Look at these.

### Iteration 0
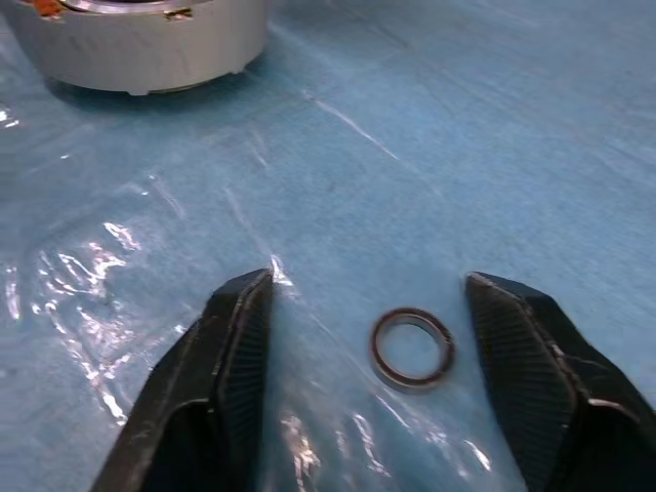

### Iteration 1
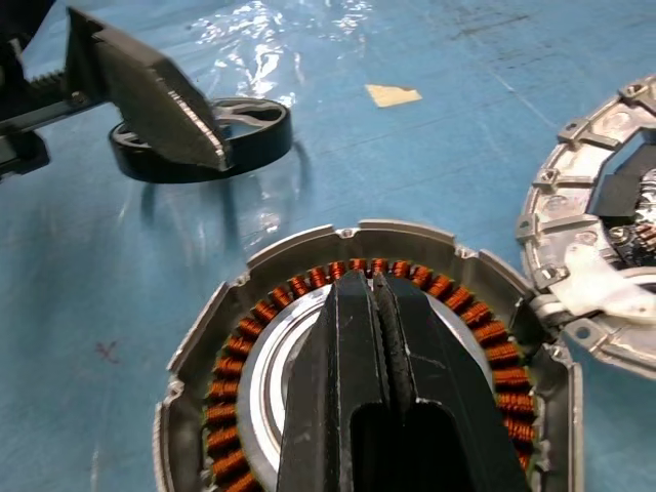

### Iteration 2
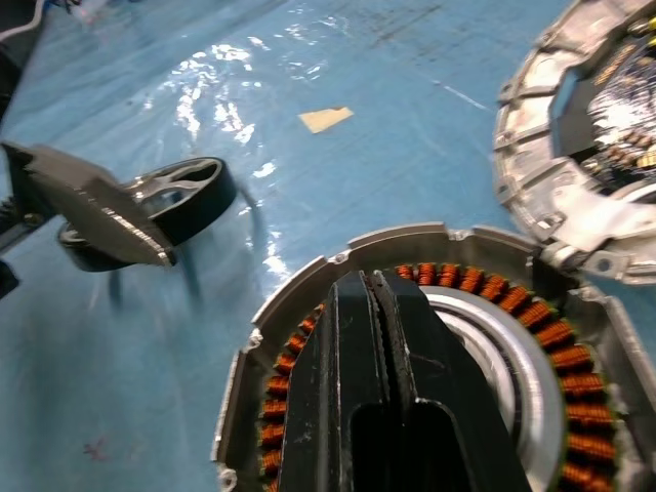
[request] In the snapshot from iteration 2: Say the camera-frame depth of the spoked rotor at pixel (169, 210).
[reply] Around 166 millimetres.
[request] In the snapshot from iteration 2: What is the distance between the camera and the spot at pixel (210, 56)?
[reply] Maybe 354 millimetres.
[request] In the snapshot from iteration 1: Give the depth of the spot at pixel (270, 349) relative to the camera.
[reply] I'd say 110 millimetres.
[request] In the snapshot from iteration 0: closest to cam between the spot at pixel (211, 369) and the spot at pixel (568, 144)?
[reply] That's the spot at pixel (211, 369).
